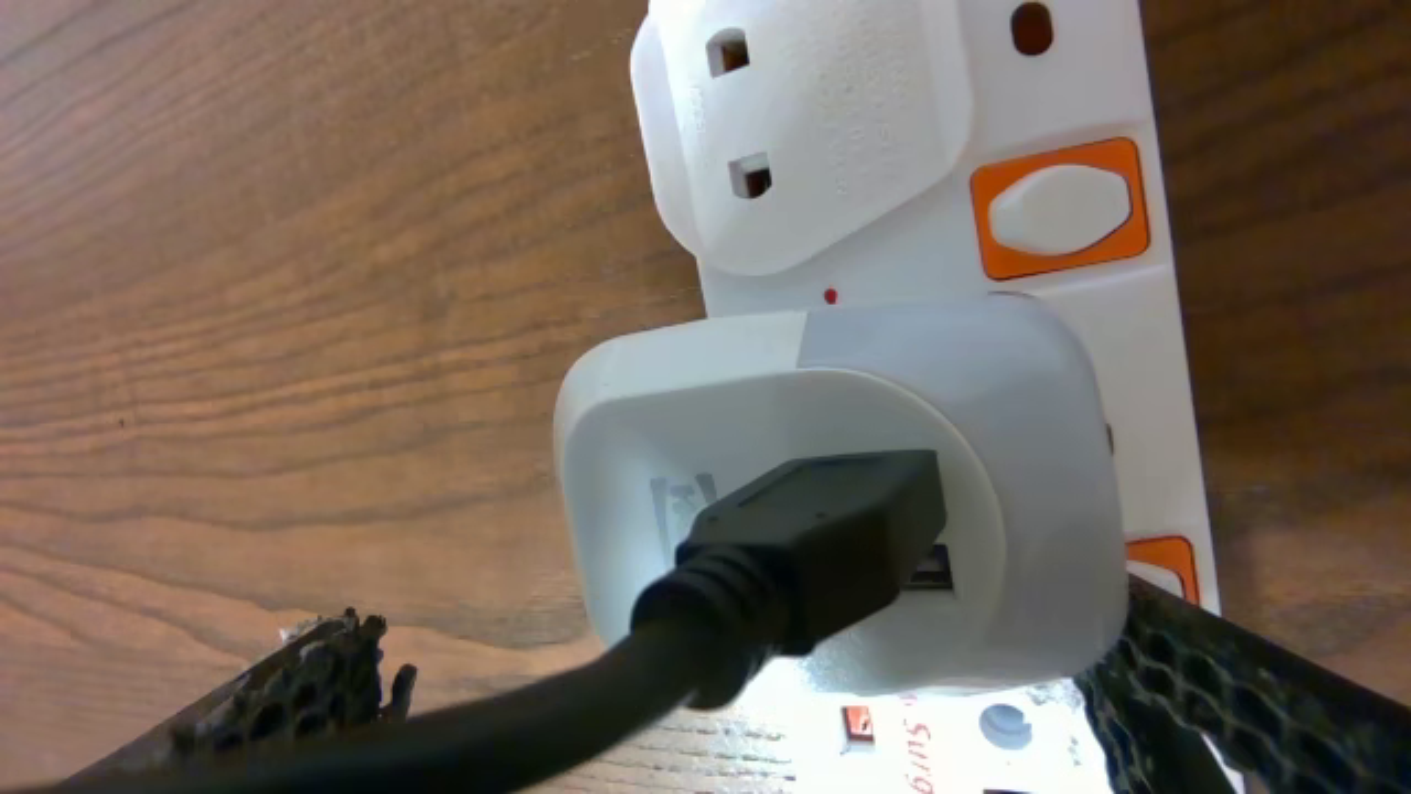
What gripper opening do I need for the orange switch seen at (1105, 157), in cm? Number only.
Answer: 2.1
